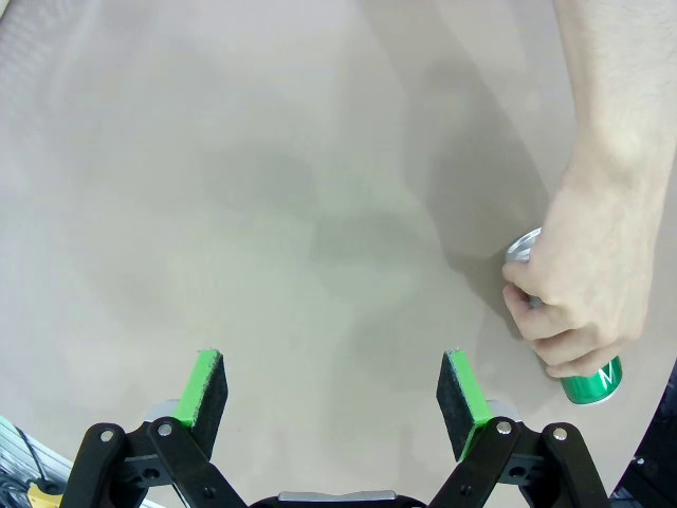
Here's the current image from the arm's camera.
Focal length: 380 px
Q1. how far between point 299,375 and the green can seen at 590,383
Give it in inches. Answer in a sentence.
A1. The segment joining point 299,375 and the green can seen at 590,383 has a length of 8.9 inches.

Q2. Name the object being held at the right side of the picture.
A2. A green and silver can

Q3. What's the range from the camera to the green can seen at 590,383? Give it in inches. Answer in a sentence.
A3. The range from the camera to the green can seen at 590,383 is 9.4 inches.

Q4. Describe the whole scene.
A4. A person's hand reaches in from the upper right and holds a green and silver can against a plain, light beige surface. At the bottom, a black gripper with two open jaws lined in bright green points toward the surface. Soft shadows fall across the otherwise mostly empty surface.

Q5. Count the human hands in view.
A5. There is one human hand in view.

